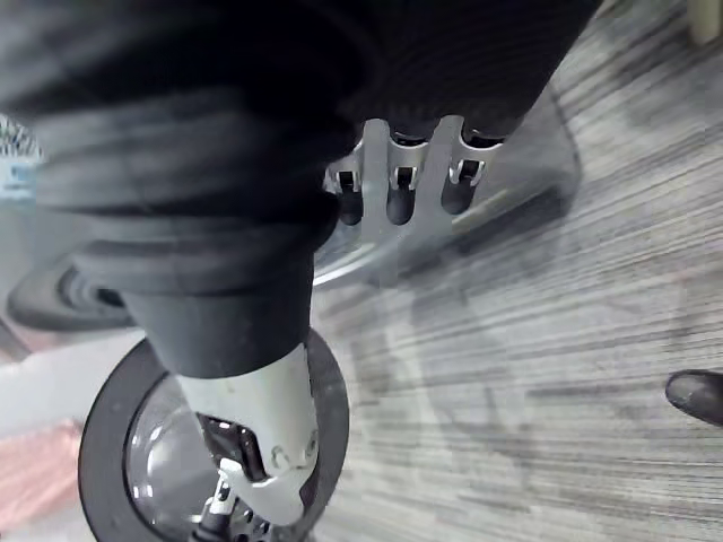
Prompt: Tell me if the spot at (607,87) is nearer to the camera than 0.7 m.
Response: yes

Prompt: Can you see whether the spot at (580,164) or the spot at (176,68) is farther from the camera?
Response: spot at (580,164)

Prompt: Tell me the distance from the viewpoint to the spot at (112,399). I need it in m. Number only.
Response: 0.480

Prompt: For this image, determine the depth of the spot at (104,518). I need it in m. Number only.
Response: 0.436

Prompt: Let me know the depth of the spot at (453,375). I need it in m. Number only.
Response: 0.736

